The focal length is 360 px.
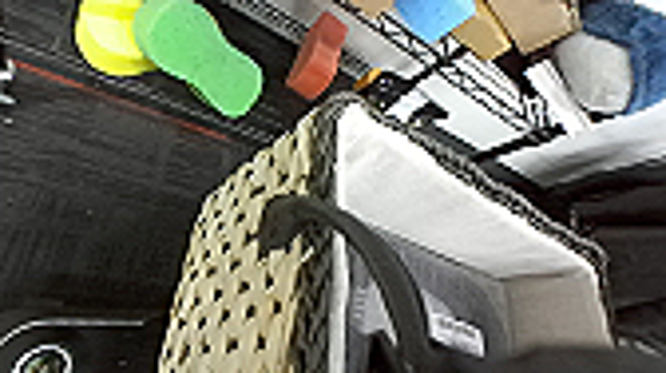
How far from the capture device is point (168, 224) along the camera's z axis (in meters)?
0.77

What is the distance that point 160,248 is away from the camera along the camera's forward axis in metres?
0.75

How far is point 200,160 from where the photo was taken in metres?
0.83
